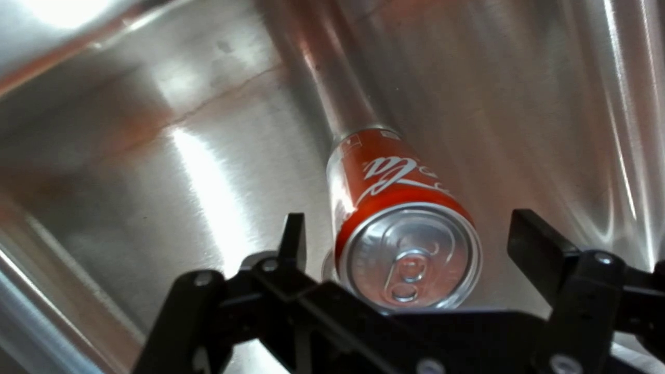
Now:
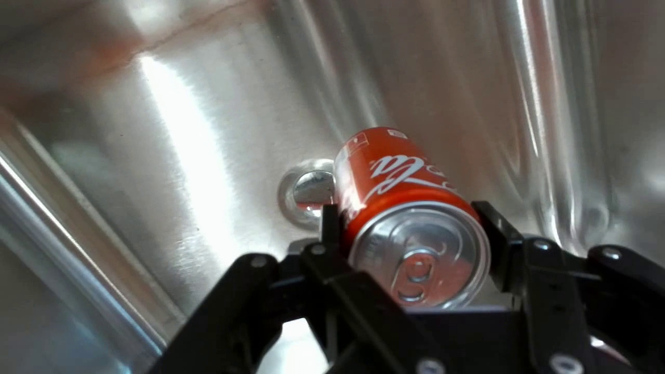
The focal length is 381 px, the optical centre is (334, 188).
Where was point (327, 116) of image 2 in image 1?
hidden
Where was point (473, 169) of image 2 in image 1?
hidden
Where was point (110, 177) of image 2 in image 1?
[132, 264]
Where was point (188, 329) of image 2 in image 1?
on the gripper
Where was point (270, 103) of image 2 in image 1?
[314, 172]
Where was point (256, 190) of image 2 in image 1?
hidden
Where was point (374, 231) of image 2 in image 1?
moved
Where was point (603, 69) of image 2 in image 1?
out of view
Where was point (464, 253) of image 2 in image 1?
moved
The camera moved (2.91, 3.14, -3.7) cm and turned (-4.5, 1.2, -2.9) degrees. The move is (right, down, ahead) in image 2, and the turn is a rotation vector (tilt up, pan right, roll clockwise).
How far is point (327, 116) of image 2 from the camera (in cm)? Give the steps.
In image 1: hidden, so can't triangulate
Estimated depth: about 27.4 cm
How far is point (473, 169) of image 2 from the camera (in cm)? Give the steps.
In image 1: hidden, so can't triangulate
Estimated depth: about 29.5 cm
